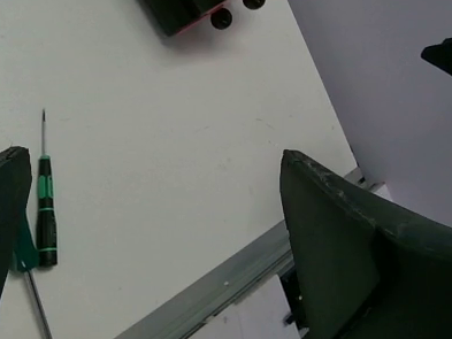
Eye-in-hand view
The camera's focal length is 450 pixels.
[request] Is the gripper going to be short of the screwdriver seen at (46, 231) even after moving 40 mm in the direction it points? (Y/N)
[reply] Y
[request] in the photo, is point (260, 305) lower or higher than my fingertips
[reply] lower
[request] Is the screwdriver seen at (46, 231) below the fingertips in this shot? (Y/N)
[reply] Y
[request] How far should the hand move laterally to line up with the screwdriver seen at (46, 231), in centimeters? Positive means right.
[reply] -10.2
